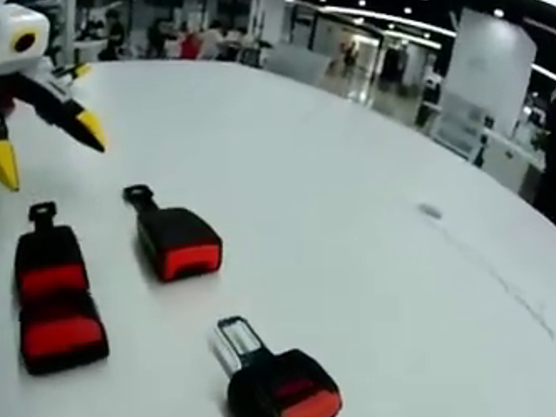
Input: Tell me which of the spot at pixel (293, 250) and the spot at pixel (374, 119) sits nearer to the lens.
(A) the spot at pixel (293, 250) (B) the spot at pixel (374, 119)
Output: A
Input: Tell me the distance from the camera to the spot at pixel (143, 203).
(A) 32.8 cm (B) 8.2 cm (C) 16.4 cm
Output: A
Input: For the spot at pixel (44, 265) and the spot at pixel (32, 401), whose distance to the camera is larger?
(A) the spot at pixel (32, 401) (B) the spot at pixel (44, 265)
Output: B
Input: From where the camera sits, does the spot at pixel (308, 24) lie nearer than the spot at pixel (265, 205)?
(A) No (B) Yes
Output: A
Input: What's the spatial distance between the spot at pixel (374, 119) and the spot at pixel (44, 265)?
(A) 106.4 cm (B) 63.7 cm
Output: A
